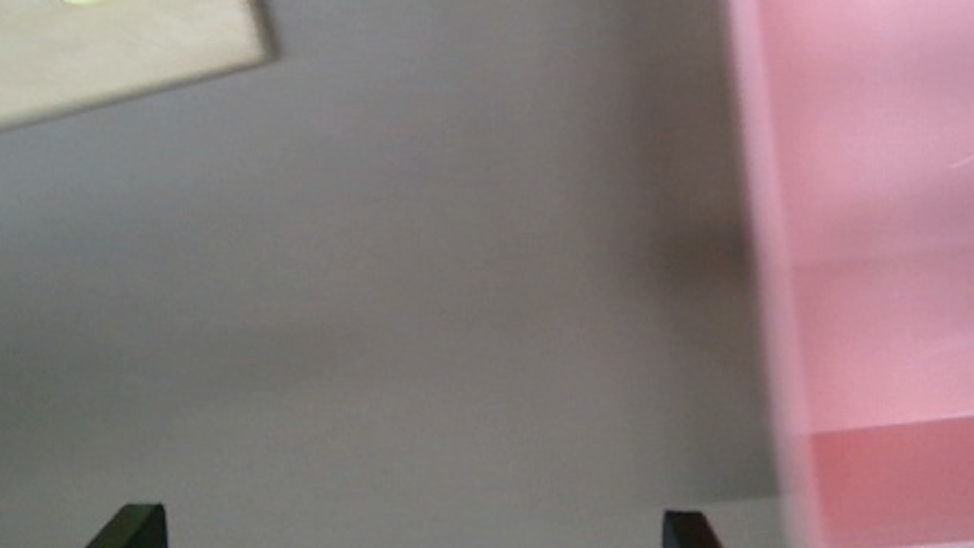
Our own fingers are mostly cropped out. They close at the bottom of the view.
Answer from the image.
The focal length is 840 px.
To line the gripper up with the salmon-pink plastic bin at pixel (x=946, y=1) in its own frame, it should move 25.2 cm to the right and 14.0 cm up.
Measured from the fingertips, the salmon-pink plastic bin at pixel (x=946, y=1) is 39.9 cm away.
